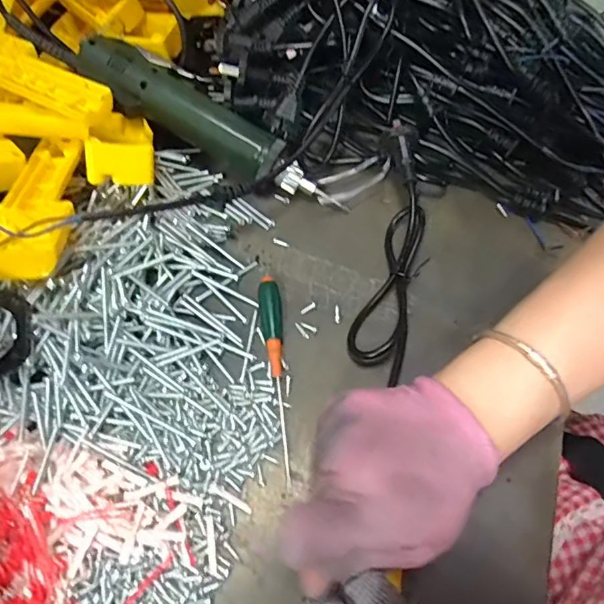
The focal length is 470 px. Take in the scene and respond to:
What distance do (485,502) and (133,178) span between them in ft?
1.034

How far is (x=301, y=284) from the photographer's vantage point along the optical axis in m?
0.373

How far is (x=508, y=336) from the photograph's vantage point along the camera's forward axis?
0.899 ft

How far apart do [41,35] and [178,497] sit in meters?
0.384

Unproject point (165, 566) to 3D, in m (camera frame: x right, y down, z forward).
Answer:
(-0.078, 0.151, 0.269)

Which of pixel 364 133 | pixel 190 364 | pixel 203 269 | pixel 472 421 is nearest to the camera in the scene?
pixel 472 421

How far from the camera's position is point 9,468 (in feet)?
0.939

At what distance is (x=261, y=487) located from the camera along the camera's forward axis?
0.301 metres

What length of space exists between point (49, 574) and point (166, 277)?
0.199 metres

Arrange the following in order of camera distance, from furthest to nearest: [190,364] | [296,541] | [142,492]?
[190,364] → [142,492] → [296,541]

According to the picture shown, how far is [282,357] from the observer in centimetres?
34.2

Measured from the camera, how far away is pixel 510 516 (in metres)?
0.301

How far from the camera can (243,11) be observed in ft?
1.439

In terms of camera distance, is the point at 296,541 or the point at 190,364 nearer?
the point at 296,541

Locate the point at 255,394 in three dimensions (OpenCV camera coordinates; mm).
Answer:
(-32, 64, 326)

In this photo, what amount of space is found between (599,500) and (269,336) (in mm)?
274

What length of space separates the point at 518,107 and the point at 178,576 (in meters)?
0.446

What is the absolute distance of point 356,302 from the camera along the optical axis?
0.366 metres

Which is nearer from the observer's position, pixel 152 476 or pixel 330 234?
pixel 152 476

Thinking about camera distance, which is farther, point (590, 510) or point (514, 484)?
point (590, 510)

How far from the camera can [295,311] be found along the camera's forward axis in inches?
14.25

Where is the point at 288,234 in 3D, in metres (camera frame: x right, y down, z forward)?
(-0.011, -0.057, 0.396)

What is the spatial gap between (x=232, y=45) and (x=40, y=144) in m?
0.181
